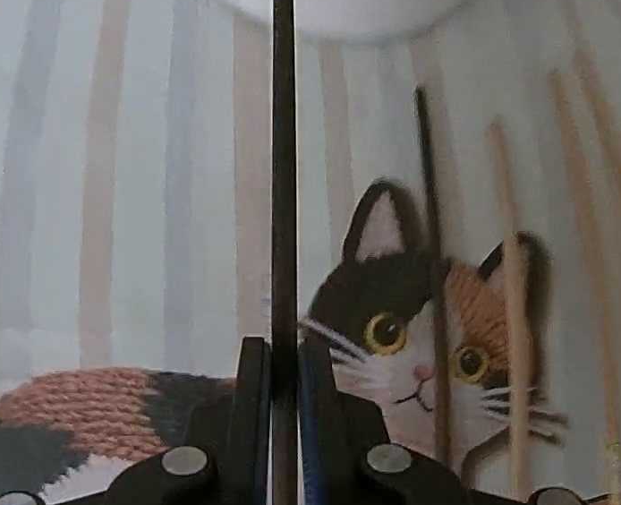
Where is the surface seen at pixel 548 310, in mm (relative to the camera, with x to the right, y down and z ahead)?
(103, 26, 221)

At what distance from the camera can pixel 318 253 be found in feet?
0.703

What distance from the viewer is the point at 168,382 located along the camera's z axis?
19.9 cm

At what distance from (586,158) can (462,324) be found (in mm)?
104

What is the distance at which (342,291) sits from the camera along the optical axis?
213 millimetres

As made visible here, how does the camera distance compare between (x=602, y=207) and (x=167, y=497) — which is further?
(x=602, y=207)

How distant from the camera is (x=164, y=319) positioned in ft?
0.667

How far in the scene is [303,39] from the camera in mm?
230

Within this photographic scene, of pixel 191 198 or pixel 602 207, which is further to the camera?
pixel 602 207

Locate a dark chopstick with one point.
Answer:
(282, 137)

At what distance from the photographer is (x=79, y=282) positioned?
0.202 m

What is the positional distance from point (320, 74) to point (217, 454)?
7.27 inches

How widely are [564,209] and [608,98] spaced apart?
0.236ft

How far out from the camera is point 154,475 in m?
0.072

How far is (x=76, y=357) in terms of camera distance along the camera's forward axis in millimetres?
196

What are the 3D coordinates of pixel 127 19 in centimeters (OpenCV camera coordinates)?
(-8.3, -10.6, 22.3)

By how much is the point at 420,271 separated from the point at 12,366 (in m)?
0.169
